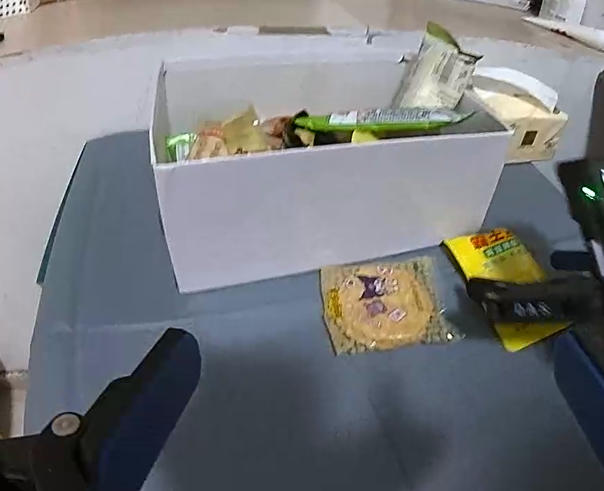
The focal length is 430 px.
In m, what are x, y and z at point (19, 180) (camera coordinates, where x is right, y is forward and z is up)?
(-0.414, 0.517, 0.080)

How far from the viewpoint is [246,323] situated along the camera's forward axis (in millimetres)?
317

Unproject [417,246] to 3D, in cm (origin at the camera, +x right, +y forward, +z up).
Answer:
(10.3, 37.6, -0.1)

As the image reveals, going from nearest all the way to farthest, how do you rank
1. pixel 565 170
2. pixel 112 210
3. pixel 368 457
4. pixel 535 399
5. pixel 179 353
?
1. pixel 179 353
2. pixel 565 170
3. pixel 368 457
4. pixel 535 399
5. pixel 112 210

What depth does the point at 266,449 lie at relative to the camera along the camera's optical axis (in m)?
0.247

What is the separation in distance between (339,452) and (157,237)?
24.2cm

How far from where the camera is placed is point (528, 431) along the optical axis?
24.9 cm

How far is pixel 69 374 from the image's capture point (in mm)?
271

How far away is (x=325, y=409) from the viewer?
26.9cm

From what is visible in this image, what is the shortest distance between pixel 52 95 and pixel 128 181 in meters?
0.174

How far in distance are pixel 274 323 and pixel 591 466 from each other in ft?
0.842

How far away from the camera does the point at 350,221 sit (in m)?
0.328

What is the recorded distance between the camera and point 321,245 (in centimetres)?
33.9

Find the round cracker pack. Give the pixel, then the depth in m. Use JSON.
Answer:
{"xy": [382, 304], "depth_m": 0.313}

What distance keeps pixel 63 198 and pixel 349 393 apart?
489 millimetres

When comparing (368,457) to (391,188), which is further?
(391,188)

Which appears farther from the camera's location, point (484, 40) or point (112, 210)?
point (484, 40)

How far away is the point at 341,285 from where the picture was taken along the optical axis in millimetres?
327

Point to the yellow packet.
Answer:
[501, 269]
